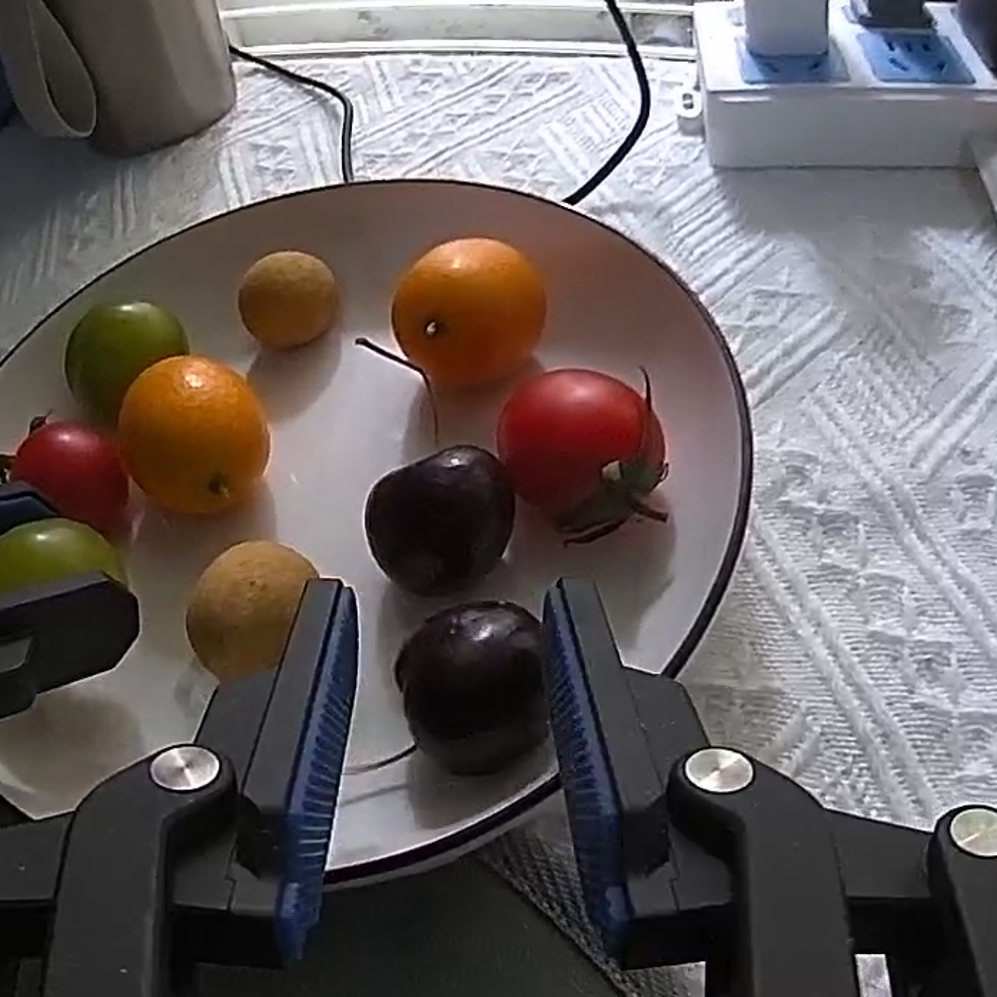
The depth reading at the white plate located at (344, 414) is 20.6 cm.
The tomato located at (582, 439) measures 2.9 cm across.
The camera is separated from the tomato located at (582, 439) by 15.5 cm.
